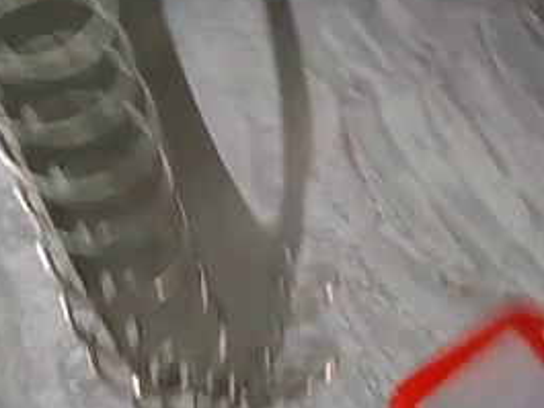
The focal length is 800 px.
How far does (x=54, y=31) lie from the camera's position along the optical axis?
122mm

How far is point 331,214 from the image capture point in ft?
0.876

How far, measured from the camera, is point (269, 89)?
289 mm

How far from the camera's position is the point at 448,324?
0.241 metres

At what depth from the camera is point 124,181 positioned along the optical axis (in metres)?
0.129

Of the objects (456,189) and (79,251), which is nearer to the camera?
(79,251)

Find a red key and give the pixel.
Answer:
[497,390]

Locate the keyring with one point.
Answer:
[87,185]

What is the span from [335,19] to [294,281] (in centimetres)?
9.4

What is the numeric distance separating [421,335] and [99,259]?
5.44 inches

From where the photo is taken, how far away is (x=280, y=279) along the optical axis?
0.268 m

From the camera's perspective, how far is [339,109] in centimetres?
27.6

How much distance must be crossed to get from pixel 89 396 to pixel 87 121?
0.182 meters

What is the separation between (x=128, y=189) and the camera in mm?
130

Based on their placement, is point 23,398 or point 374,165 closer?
point 374,165

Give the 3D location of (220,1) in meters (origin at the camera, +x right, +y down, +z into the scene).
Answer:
(-0.018, -0.076, 0.308)

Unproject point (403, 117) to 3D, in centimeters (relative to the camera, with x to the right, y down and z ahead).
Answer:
(4.4, -2.9, 26.6)

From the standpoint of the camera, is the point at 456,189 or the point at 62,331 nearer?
the point at 456,189

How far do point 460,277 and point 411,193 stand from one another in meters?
0.033
